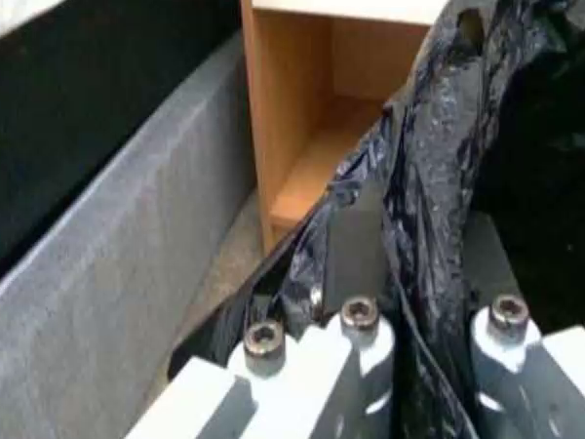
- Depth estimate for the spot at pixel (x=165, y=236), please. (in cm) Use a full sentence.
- The spot at pixel (x=165, y=236) sits 54.9 centimeters from the camera.
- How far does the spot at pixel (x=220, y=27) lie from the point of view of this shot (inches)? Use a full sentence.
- The camera is separated from the spot at pixel (x=220, y=27) by 27.7 inches.
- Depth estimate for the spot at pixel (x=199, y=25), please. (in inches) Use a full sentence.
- Looking through the camera, the spot at pixel (x=199, y=25) is about 25.5 inches away.
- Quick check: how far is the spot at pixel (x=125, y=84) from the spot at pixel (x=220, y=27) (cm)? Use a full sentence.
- The 3D distance between the spot at pixel (x=125, y=84) and the spot at pixel (x=220, y=27) comes to 22.0 centimeters.
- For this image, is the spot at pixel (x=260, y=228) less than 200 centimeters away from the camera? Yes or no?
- Yes
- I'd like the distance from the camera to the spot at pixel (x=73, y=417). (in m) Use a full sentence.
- From the viewpoint of this photo, the spot at pixel (x=73, y=417) is 0.434 meters away.
